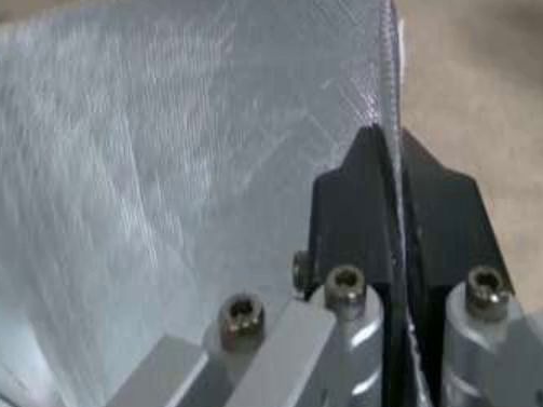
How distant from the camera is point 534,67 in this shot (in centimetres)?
67.1

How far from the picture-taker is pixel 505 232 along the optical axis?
486 millimetres

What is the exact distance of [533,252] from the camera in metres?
0.471

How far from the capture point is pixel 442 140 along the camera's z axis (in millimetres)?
568

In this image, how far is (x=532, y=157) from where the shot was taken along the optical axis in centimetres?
55.2

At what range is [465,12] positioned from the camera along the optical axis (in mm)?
760

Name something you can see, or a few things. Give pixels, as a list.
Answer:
- foil wall (178, 126)

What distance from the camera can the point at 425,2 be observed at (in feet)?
2.532
